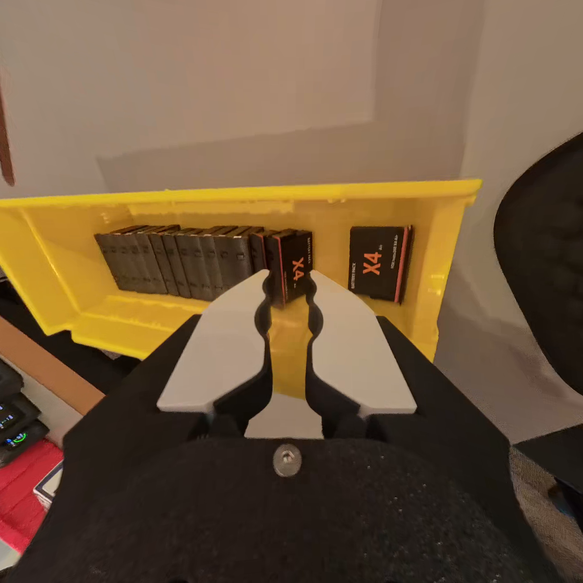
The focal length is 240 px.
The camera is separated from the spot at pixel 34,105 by 22.9 centimeters.
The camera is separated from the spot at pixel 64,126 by 22.8 centimeters.
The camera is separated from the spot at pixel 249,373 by 7.1 centimeters.
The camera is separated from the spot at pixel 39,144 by 24.8 centimeters.
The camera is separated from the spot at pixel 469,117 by 13.5 centimeters.
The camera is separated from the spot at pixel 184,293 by 21.5 centimeters.
